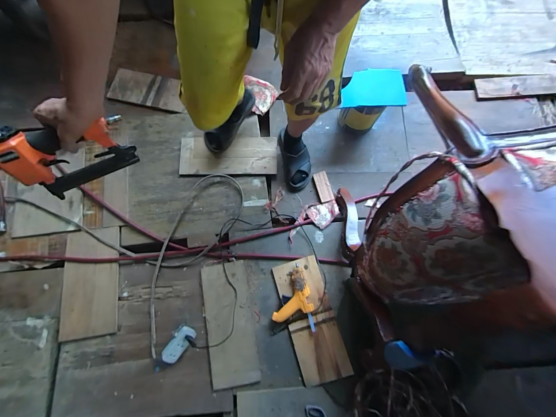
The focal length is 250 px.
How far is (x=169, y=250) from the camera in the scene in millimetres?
982

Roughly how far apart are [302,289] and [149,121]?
0.96 meters

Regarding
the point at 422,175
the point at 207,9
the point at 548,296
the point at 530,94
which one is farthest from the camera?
the point at 530,94

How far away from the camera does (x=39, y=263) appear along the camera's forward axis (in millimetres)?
1013

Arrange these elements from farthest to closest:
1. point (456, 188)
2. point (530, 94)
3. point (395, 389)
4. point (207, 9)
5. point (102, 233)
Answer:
point (530, 94)
point (102, 233)
point (395, 389)
point (456, 188)
point (207, 9)

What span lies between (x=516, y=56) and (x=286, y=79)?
147.2 centimetres

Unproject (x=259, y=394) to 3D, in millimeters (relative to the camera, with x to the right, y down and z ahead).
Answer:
(-66, 637, 854)

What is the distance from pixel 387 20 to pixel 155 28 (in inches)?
47.76

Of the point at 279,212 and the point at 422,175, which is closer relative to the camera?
the point at 422,175

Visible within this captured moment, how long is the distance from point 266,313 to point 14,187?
119.4 centimetres

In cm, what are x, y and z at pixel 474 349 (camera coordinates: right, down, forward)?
(73.1, 52.4, 92.6)

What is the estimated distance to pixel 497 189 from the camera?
421 mm

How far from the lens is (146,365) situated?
881 millimetres

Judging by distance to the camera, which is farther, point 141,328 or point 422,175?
point 141,328

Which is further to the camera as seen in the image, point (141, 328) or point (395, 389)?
point (141, 328)

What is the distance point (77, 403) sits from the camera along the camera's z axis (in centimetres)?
86.8

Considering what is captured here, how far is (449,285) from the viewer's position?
1.827ft

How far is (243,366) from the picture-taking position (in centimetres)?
87.0

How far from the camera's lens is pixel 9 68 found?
1.23 m

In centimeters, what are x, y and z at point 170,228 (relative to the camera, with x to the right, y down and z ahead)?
(-43.6, 8.1, 100.7)

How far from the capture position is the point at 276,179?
3.529 feet

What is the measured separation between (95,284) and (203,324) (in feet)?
1.49

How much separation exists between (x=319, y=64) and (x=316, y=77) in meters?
0.02
